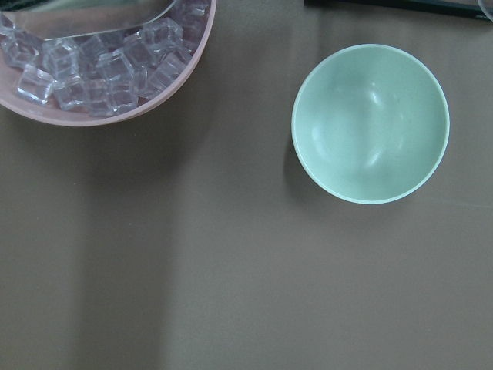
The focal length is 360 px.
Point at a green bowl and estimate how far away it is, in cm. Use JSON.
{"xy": [370, 129], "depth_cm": 35.1}
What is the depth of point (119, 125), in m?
0.349
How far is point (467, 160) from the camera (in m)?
0.362
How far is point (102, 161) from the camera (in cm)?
34.9
